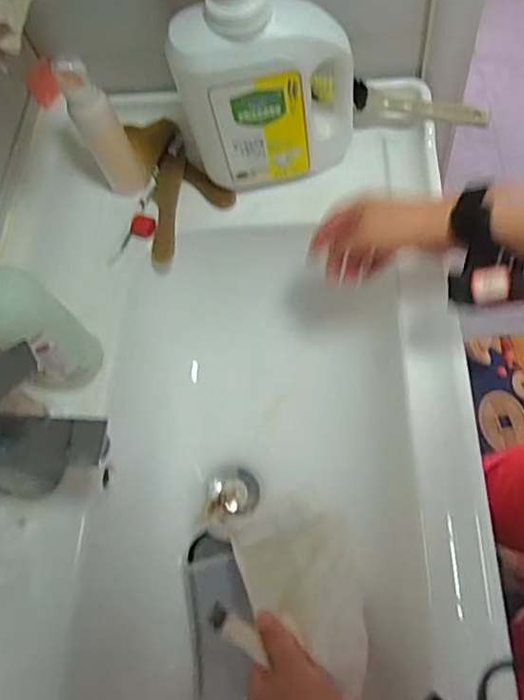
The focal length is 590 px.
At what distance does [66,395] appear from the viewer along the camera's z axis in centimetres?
63.0

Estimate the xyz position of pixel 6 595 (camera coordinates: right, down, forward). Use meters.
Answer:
(-0.215, 0.202, 0.562)

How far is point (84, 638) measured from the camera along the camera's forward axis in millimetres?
577

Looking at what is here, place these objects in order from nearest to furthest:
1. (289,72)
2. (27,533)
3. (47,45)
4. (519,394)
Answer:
(289,72) → (27,533) → (47,45) → (519,394)

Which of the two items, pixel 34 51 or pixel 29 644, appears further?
pixel 34 51

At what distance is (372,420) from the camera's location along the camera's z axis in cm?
73.9

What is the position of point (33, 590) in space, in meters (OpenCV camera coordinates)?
(-0.197, 0.203, 0.575)

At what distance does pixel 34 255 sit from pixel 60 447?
20.7cm

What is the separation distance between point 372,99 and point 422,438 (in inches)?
15.08

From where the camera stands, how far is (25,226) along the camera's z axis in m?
0.624

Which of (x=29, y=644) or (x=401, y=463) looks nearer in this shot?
(x=29, y=644)

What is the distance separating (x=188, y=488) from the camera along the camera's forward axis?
0.691m

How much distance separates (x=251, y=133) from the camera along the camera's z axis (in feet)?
1.932

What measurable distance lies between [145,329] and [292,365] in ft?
0.597

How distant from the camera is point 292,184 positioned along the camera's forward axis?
2.240 ft

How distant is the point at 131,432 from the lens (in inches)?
27.01

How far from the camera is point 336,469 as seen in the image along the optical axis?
0.732m

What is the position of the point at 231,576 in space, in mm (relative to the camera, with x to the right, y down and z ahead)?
(-27, 204, 599)

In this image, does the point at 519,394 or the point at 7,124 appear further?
the point at 519,394

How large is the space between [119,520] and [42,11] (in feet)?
1.818

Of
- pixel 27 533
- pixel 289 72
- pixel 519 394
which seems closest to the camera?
pixel 289 72

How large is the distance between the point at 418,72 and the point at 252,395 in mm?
442

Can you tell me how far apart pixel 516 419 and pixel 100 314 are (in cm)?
95.8
